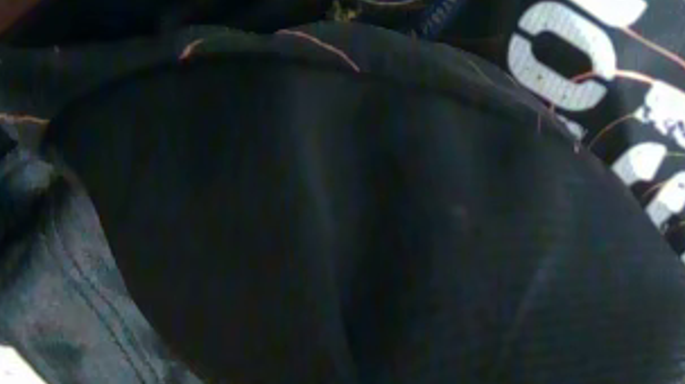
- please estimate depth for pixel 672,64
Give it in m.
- The depth is 0.197 metres.
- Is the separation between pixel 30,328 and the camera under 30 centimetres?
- yes
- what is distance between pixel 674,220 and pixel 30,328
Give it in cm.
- About 17.3 centimetres, straight-line.
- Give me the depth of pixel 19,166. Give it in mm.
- 148 millimetres.
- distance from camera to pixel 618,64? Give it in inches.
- 7.6 inches from the camera.
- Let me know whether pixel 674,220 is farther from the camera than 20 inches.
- no
